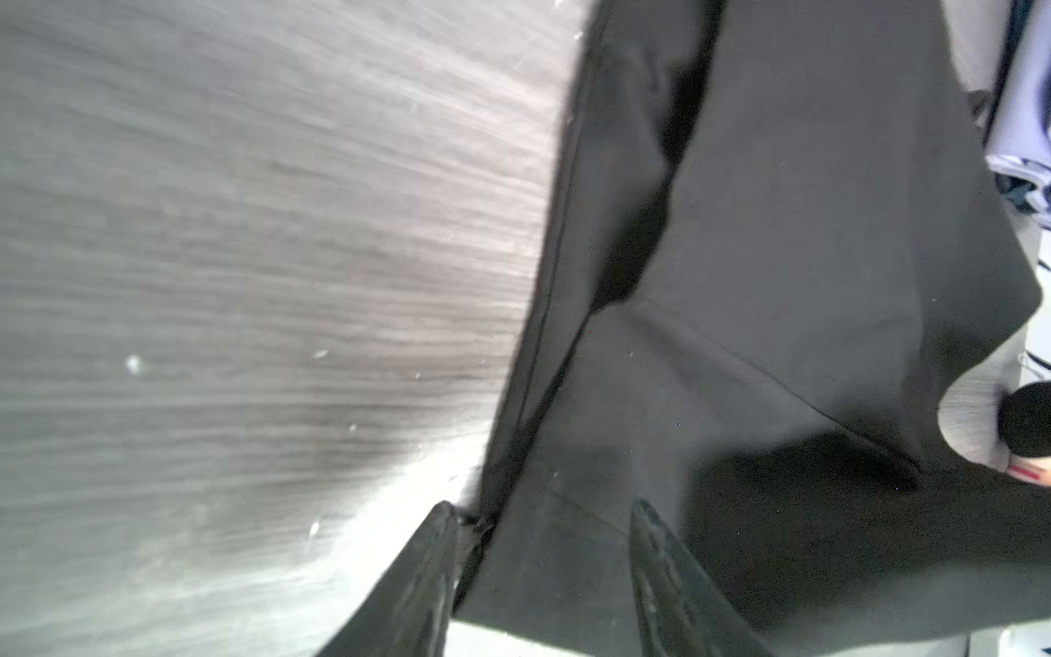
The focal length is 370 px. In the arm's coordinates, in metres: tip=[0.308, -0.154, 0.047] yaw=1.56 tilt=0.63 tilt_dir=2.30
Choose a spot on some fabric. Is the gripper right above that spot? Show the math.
Fabric: at (786, 270)
Where the gripper would land: (482, 467)
Gap right in the image: about 0.125 m
Gap up in the image: about 0.064 m
Image right, in the arm's axes = (cos(yaw), sin(yaw)) = (cos(1.56), sin(1.56)) = (0.011, 1.000)
Image up, in the arm's axes = (-sin(yaw), cos(yaw)) = (-1.000, 0.011)
Move = gap right * image right + gap up * image up = 0.125 * (0.011, 1.000) + 0.064 * (-1.000, 0.011) = (-0.063, 0.126) m
Target = tip + move = (0.308, -0.154) + (-0.063, 0.126) = (0.245, -0.028) m
Distance to move = sqrt((-0.063)^2 + 0.126^2) = 0.141 m
Lined up (within 0.02 m)? 0.141 >= 0.02, so no
